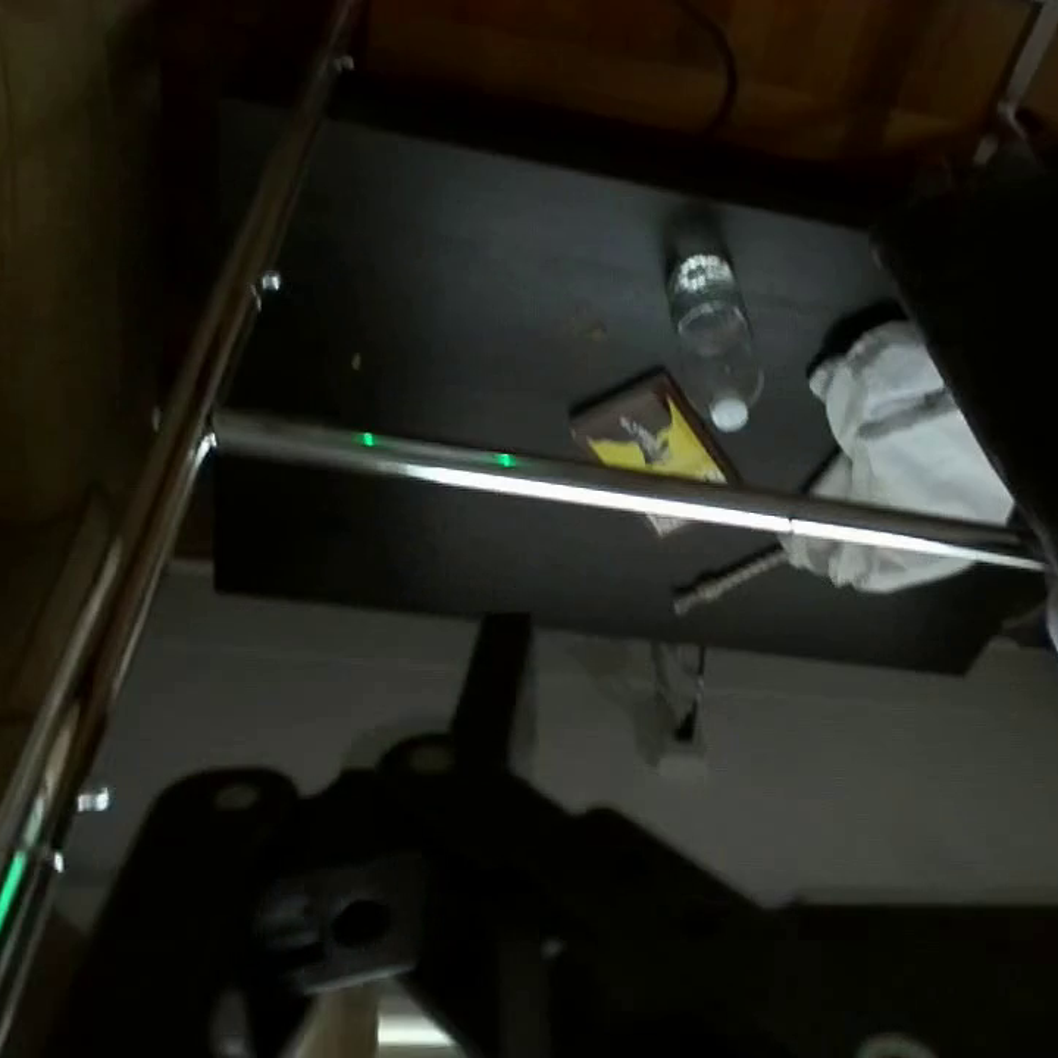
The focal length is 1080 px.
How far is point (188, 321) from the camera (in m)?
1.248
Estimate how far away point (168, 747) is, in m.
1.429
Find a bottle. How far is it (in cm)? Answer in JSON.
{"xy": [723, 379], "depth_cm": 82.9}
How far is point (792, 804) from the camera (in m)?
1.568
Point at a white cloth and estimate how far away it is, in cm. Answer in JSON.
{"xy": [913, 465], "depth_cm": 100.1}
